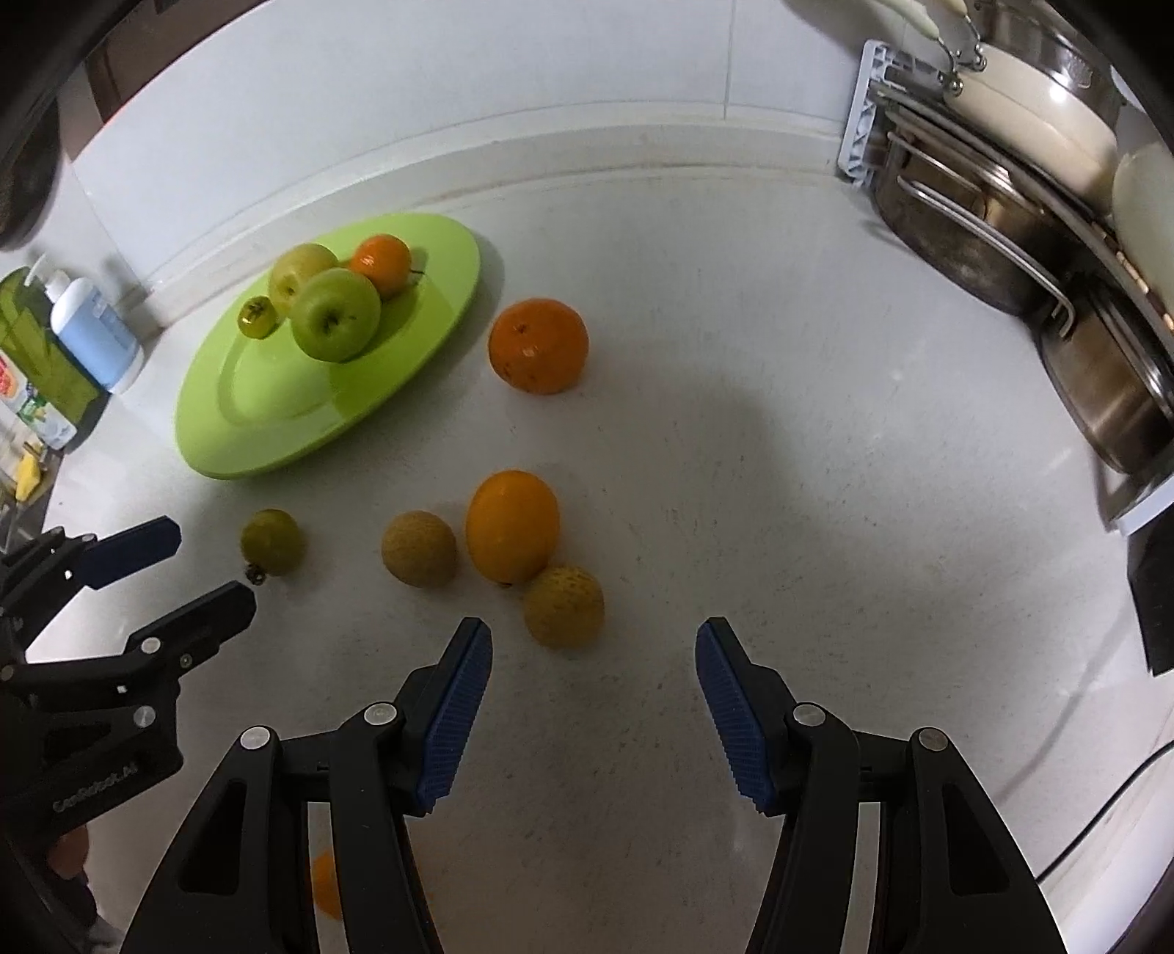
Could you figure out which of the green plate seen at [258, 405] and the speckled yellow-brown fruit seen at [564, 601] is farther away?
Farther: the green plate
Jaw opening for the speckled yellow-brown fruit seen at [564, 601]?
1.0 in or so.
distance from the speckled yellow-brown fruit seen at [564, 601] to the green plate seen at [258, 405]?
Best guess: 8.4 in.
